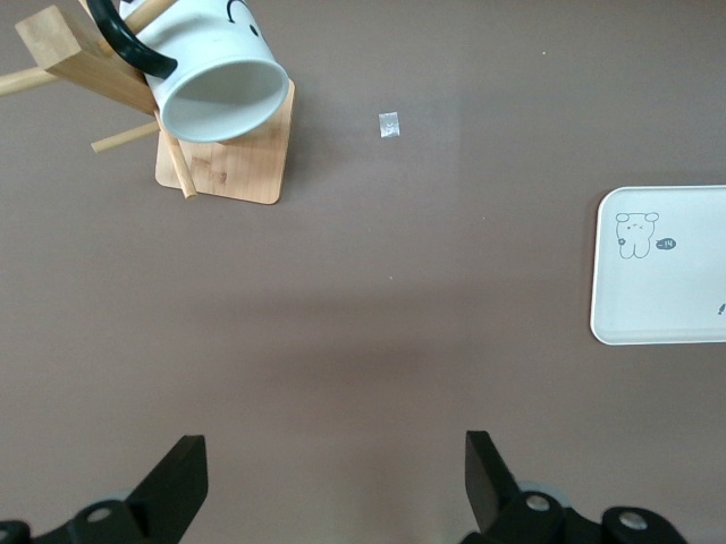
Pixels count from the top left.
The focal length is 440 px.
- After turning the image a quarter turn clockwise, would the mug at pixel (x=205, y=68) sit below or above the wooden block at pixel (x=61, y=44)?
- Below.
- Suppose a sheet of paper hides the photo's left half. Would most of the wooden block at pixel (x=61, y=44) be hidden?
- Yes.
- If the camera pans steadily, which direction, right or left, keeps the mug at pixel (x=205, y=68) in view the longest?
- Left.
